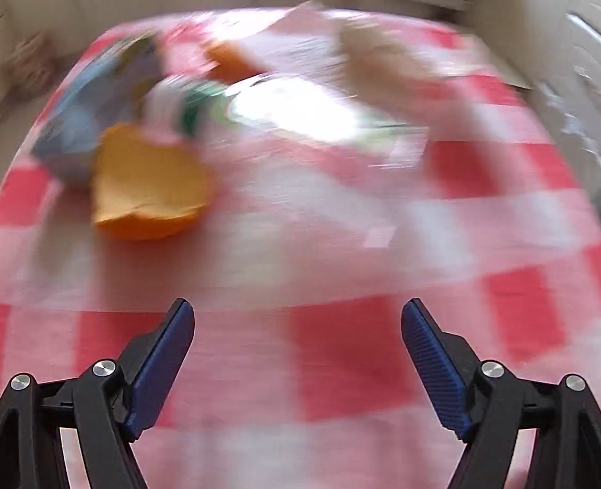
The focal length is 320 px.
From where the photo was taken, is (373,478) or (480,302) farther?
(480,302)

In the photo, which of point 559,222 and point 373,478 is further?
point 559,222

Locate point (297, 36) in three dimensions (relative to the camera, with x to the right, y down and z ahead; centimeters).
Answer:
(-0.2, -20.4, 27.0)

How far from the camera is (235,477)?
10.6 cm

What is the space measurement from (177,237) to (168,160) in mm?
46

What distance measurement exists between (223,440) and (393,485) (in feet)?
0.246

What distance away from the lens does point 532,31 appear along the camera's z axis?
0.546 metres

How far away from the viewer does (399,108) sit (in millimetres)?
232

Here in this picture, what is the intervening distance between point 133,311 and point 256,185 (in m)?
0.098

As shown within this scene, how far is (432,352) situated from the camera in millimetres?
88

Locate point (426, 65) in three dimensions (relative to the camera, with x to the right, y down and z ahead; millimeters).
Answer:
(91, -126, 191)

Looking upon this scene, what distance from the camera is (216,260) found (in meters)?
0.158

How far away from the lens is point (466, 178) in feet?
0.654

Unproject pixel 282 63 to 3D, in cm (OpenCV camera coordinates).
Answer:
(-1.4, -14.3, 22.8)

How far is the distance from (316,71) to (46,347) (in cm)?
25.8

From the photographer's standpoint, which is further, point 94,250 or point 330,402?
point 94,250

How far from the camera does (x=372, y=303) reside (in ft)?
0.497

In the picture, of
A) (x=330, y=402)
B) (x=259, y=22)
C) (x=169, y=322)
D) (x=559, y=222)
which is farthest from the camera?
(x=259, y=22)

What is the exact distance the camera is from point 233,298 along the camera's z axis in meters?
0.149

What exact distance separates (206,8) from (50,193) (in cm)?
116.0

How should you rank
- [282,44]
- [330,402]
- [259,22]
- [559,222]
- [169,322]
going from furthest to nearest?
1. [259,22]
2. [282,44]
3. [559,222]
4. [330,402]
5. [169,322]

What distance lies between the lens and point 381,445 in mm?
116

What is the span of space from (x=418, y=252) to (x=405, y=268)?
14 millimetres
